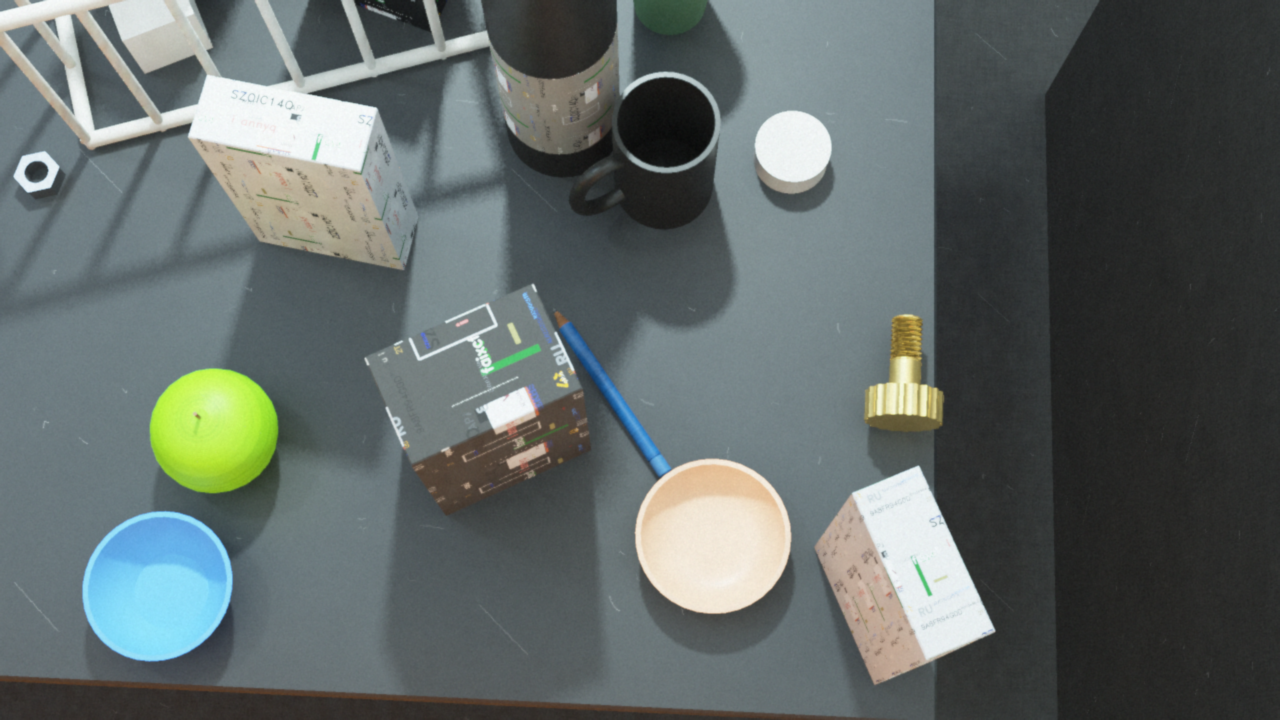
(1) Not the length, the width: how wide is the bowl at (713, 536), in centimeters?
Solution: around 9.4 centimeters
